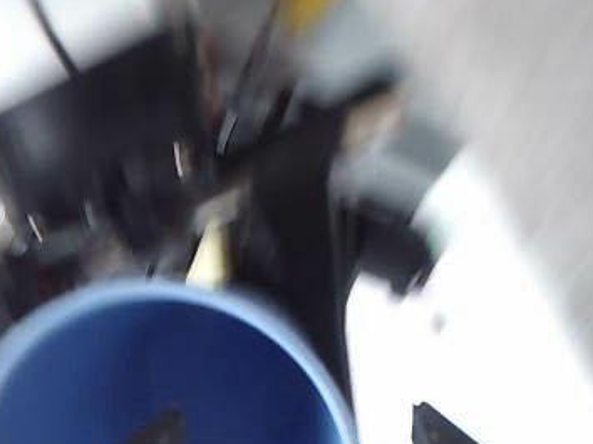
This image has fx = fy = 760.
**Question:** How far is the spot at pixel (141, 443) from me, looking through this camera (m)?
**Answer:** 0.108

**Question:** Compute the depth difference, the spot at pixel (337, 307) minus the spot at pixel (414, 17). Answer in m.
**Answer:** -0.458

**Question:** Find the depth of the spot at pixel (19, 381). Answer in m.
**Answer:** 0.176

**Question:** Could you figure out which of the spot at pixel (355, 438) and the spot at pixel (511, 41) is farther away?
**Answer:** spot at pixel (511, 41)

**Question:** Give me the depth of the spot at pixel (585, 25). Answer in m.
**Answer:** 0.481

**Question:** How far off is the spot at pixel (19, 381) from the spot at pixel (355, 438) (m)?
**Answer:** 0.079

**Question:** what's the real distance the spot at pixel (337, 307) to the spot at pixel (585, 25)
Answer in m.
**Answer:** 0.349

